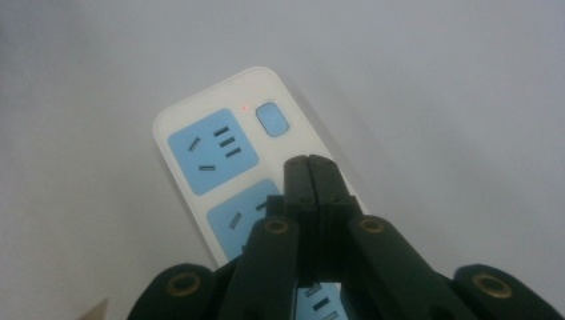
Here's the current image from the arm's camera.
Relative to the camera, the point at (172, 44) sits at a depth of 7.5 inches.
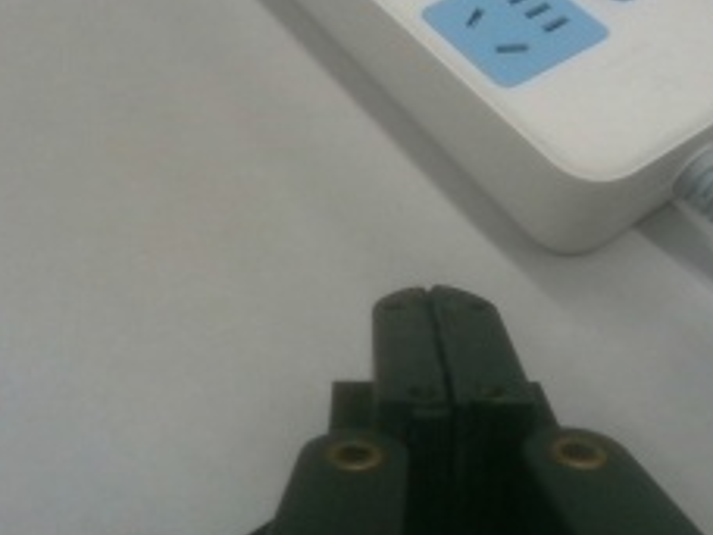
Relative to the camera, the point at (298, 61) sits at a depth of 8.1 inches.
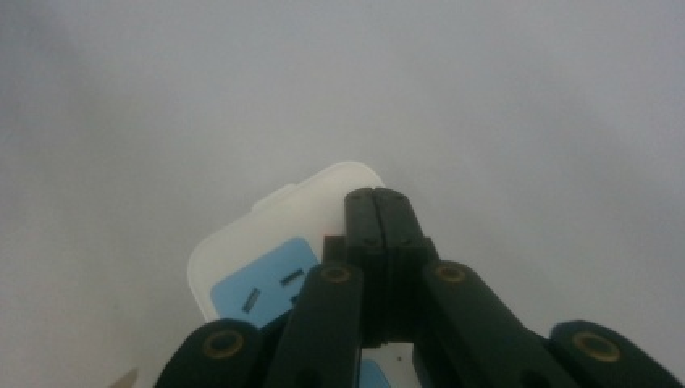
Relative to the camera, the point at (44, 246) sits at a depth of 5.7 inches.
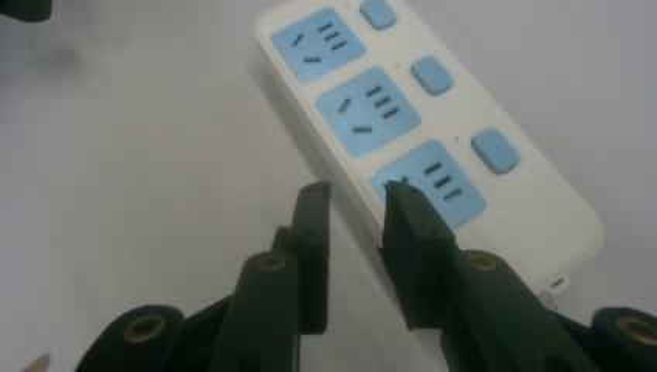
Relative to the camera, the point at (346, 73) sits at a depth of 5.9 inches.
